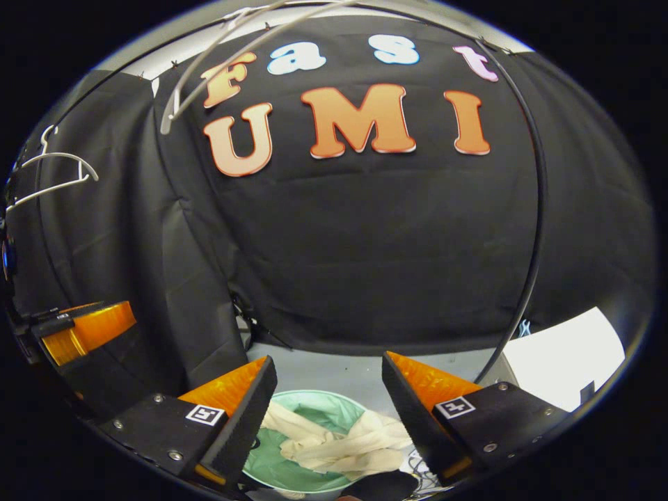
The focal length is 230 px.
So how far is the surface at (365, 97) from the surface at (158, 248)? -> About 110.2 cm apart.
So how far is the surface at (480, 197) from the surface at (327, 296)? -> About 84.2 cm apart.
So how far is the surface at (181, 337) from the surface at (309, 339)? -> About 69.6 cm apart.
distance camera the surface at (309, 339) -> 116.5 cm from the camera.
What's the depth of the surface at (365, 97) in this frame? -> Depth: 62.6 cm.
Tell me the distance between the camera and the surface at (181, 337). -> Approximately 76.9 cm.
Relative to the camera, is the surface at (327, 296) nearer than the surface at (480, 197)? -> No
